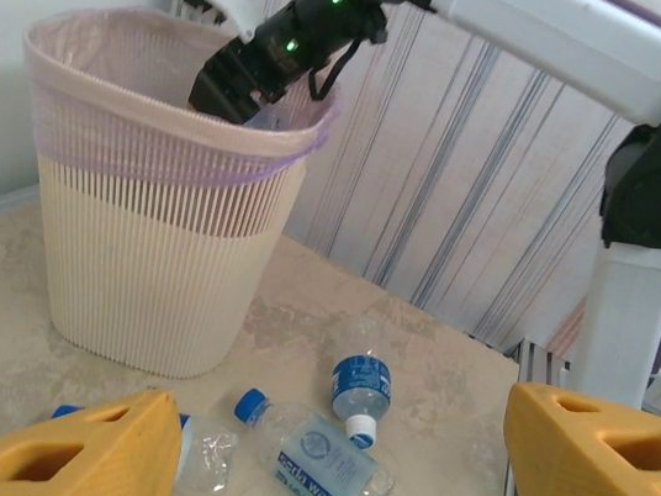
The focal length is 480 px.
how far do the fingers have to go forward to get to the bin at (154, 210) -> 0.283 m more.
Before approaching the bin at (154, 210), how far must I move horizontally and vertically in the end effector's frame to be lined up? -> Move the gripper 0.147 m to the left and 0.082 m down.
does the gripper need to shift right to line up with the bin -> No.
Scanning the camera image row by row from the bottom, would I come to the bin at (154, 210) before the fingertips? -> No.
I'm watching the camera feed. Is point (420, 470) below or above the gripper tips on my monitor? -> Point (420, 470) appears below the gripper tips in the frame.
